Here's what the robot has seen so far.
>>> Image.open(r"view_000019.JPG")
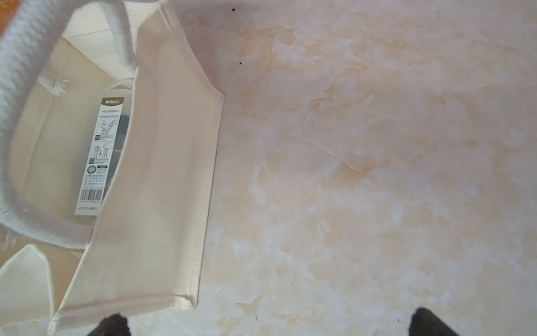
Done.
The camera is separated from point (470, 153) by 333mm.
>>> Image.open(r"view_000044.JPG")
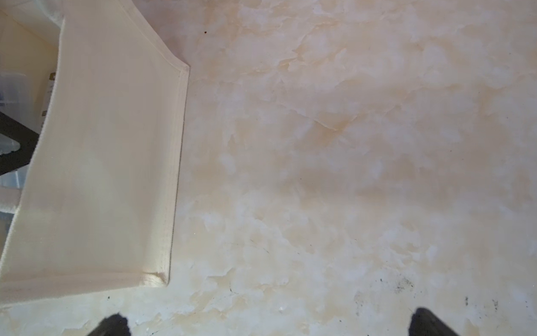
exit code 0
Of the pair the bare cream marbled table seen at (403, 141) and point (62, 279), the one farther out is the bare cream marbled table seen at (403, 141).
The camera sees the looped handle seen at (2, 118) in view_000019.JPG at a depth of 89mm.
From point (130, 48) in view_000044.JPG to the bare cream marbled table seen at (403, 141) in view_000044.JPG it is 282mm.
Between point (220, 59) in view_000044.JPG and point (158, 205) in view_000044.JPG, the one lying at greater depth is point (220, 59) in view_000044.JPG.
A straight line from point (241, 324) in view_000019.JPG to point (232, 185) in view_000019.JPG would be 138mm long.
